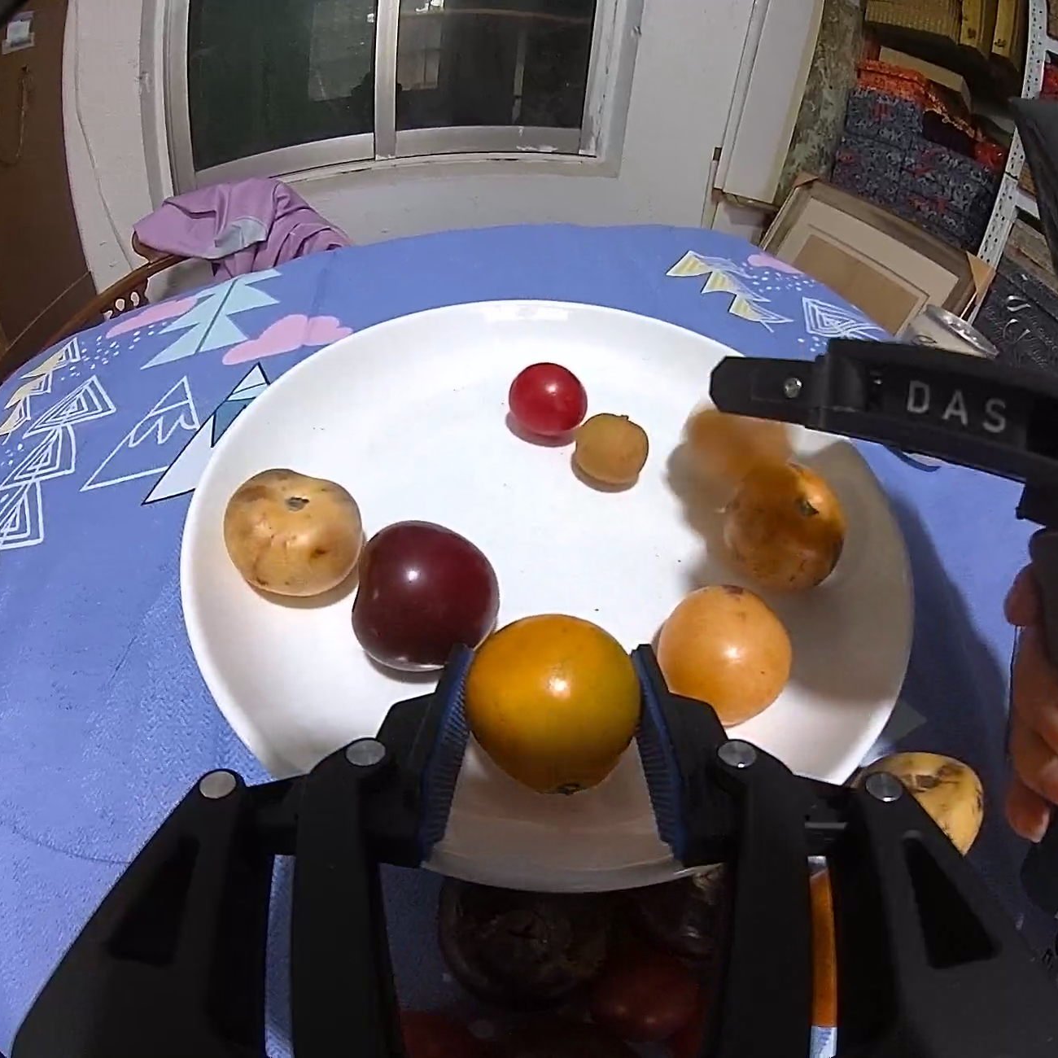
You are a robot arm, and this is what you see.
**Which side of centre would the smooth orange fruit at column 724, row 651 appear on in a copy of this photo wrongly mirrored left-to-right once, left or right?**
left

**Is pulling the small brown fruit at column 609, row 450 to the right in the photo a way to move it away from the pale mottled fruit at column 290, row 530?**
yes

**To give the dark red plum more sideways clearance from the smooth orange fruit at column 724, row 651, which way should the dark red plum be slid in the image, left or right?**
left

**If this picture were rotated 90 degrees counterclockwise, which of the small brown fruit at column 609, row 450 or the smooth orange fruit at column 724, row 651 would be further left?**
the small brown fruit

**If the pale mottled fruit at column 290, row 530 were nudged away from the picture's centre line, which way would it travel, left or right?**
left

